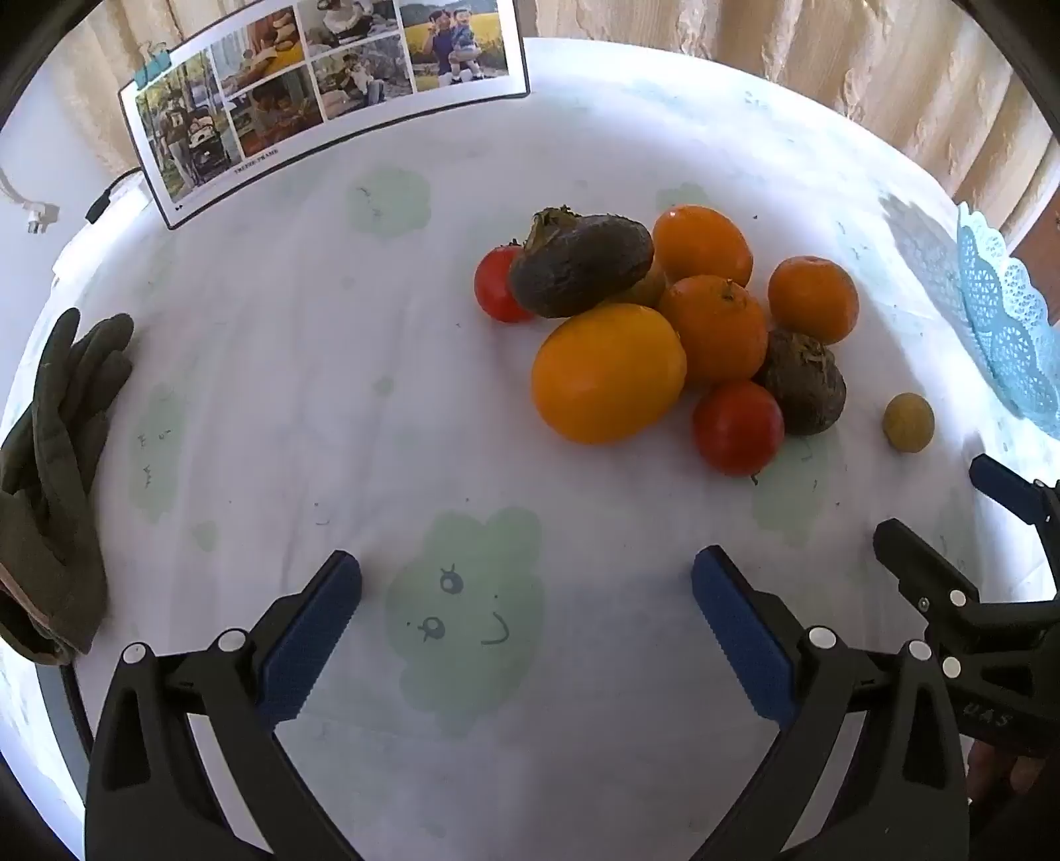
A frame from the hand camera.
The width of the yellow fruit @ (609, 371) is 4.2 cm.
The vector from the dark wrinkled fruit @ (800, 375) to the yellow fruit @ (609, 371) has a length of 7.1 cm.
